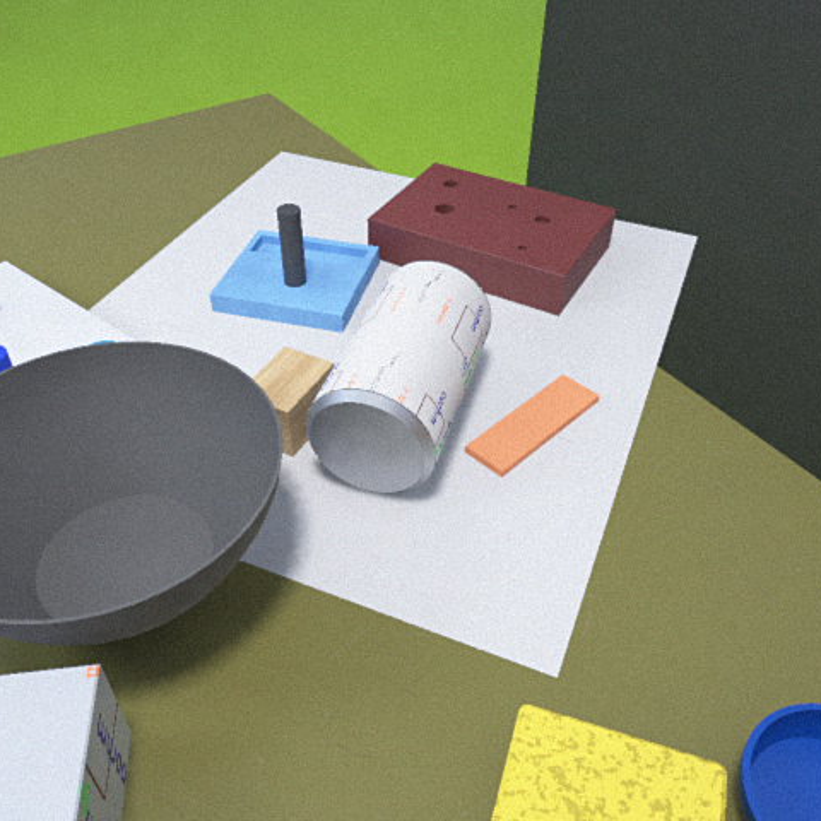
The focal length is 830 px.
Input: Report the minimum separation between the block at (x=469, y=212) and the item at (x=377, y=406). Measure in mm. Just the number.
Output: 66
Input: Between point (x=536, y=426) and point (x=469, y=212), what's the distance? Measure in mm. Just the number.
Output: 189
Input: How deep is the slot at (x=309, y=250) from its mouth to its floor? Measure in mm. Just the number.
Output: 7
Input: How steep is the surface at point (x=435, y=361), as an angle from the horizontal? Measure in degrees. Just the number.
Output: 39
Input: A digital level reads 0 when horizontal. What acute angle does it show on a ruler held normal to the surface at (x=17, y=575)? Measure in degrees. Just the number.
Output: 40
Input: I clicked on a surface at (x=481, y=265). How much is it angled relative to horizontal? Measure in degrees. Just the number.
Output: 90
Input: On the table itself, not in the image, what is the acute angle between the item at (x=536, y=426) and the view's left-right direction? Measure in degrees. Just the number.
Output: 45
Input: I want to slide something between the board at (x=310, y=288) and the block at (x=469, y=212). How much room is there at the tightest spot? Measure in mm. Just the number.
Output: 4
